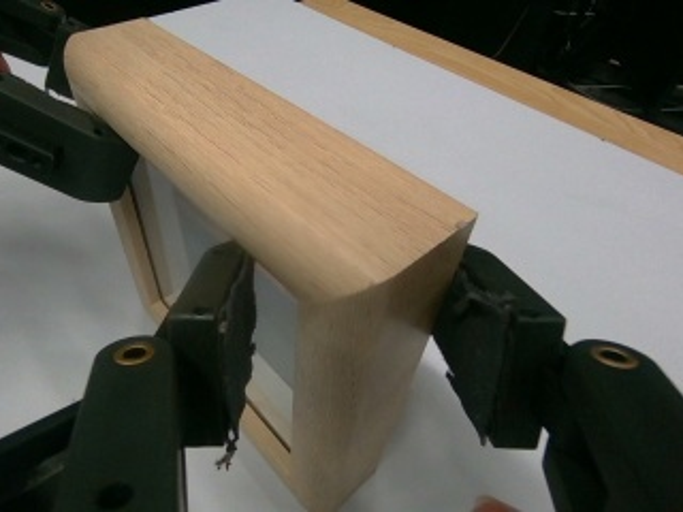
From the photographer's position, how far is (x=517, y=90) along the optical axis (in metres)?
0.434

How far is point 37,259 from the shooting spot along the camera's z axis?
221 mm

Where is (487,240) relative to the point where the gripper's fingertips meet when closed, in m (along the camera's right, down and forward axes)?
(0.080, -0.015, 0.146)

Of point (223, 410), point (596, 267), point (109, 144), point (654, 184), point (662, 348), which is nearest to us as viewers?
point (223, 410)

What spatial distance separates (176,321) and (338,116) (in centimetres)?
30.1

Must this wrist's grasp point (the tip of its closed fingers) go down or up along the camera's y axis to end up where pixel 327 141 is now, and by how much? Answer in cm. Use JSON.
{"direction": "up", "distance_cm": 2.9}

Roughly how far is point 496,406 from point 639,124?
0.415 meters

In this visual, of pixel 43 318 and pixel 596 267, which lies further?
pixel 596 267

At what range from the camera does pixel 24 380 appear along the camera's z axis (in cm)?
17.7

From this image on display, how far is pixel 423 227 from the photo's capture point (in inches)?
2.99

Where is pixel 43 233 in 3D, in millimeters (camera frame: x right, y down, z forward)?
(-159, -12, 233)

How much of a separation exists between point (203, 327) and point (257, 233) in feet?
0.069

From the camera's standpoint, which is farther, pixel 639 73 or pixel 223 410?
pixel 639 73

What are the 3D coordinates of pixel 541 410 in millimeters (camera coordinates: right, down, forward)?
(31, 24, 76)

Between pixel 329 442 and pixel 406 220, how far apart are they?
0.176 feet

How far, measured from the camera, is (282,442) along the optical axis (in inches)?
5.62

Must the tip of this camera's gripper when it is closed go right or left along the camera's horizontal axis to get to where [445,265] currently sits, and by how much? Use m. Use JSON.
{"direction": "right", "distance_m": 0.020}

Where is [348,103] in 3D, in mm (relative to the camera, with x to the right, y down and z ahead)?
(5, -116, 354)

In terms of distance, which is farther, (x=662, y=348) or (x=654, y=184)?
(x=654, y=184)

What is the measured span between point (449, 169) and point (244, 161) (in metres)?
0.236

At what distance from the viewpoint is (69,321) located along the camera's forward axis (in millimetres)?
198

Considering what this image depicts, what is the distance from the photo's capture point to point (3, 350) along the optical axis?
0.604ft

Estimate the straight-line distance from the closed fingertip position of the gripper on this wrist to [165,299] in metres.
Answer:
0.104

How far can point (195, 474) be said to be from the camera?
0.160m

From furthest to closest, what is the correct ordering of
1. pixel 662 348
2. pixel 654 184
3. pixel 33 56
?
pixel 654 184 → pixel 662 348 → pixel 33 56

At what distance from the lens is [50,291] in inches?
8.19

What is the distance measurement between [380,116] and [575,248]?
161mm
